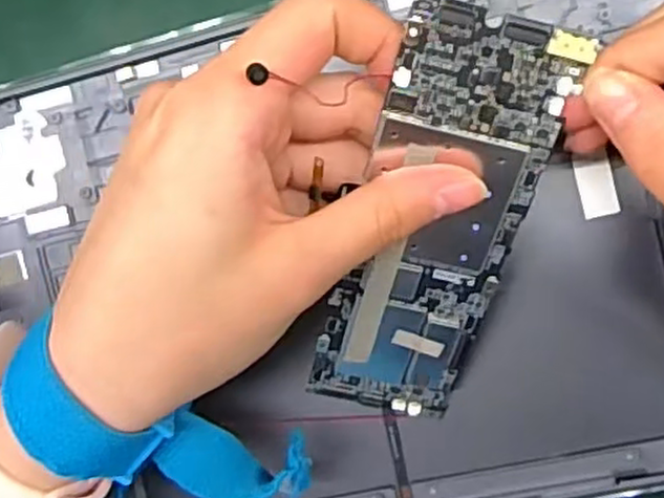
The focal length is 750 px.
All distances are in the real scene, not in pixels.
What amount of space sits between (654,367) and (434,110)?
110 mm

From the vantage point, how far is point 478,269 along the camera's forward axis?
0.687 feet

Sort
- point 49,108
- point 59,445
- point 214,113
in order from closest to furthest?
1. point 214,113
2. point 59,445
3. point 49,108

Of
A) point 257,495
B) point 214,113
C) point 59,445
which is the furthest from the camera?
point 257,495

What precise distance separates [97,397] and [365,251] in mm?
72

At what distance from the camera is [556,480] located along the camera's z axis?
23.2 centimetres

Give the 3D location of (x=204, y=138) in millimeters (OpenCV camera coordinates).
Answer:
(-28, -24, 164)

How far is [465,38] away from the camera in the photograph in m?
0.177

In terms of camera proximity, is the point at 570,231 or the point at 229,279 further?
the point at 570,231

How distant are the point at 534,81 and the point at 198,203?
86 mm

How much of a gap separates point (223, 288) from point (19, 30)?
176 millimetres

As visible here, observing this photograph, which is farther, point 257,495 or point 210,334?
point 257,495

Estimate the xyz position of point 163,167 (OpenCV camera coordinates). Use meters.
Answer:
(-0.037, -0.018, 0.166)

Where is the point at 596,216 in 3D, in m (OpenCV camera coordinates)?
(0.080, -0.010, 0.227)

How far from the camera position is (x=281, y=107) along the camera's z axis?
171mm

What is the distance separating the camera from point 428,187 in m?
0.185

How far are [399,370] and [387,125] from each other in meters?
0.080

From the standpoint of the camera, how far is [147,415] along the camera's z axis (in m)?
0.183

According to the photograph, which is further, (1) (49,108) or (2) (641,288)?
(1) (49,108)

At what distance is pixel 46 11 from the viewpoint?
28.3 centimetres

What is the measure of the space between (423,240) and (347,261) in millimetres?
31

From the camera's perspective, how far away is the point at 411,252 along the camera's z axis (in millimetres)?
207

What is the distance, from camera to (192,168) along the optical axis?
0.164 metres
